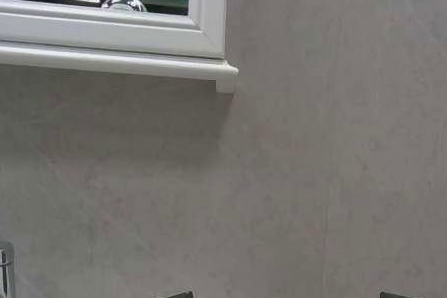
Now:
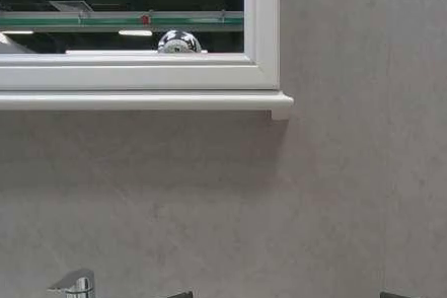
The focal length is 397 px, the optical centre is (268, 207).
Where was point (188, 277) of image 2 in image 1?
[121, 254]
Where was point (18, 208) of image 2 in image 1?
out of view
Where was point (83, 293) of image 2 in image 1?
[0, 267]
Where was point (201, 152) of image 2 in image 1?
[139, 122]
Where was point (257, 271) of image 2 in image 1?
[196, 249]
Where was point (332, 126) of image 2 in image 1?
[279, 103]
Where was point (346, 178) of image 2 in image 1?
[290, 158]
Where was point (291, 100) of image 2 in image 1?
[236, 71]
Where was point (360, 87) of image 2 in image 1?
[308, 65]
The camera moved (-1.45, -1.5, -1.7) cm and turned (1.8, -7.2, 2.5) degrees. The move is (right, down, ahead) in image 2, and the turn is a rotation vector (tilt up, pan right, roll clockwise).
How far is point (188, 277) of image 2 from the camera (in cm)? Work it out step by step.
Same point in image 1: (121, 254)
Lens distortion: small
Without the rotation = (121, 254) rotated by (-1.8, 7.2, -2.5) degrees = (177, 270)
Shift in x = 177 − 188 = -11 px
Pixels from centre = 177 − 268 = -91 px
Depth = (focal length × move right − pixels from centre × move ahead) ÷ shift = (397 × (-1.45) − (-91) × (-1.7)) ÷ (-11) = (-575.65 − 154.7) ÷ (-11) = -730.35 ÷ (-11) = 66.4 cm
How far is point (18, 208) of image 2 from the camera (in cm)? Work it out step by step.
Same point in image 1: out of view, so can't triangulate
Depth ≈ 65.2 cm
